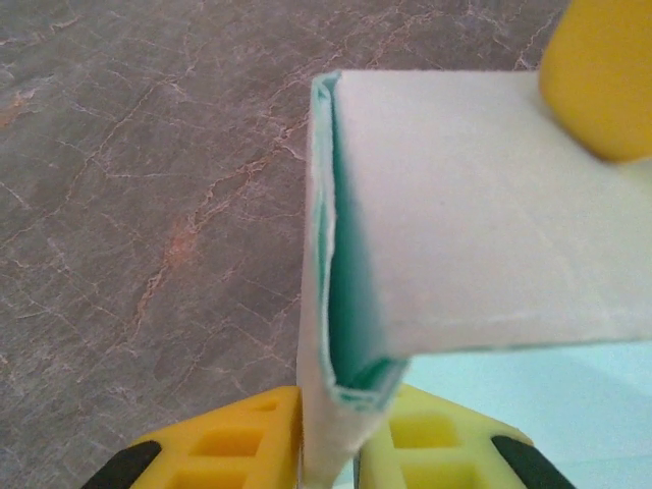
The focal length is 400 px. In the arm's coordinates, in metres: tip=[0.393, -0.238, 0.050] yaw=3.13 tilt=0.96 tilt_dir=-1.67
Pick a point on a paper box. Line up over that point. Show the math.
Paper box: at (467, 229)
Going straight down, the gripper lands at: (326, 393)
Offset right in the picture ≈ 0.018 m
Offset up in the picture ≈ 0.017 m
Picture right, in the arm's axes = (cos(yaw), sin(yaw)) = (cos(3.13), sin(3.13)) = (-1.000, 0.012)
Picture up, in the arm's axes = (-sin(yaw), cos(yaw)) = (-0.012, -1.000)
Move = offset right · picture right + offset up · picture up = 0.018 · (-1.000, 0.012) + 0.017 · (-0.012, -1.000) = (-0.018, -0.017) m
Target = tip + move = (0.393, -0.238) + (-0.018, -0.017) = (0.375, -0.255) m
Length of the move = √((-0.018)² + (-0.017)²) = 0.025 m
Already lined up (within 0.02 m)? 0.025 ≥ 0.02, so no
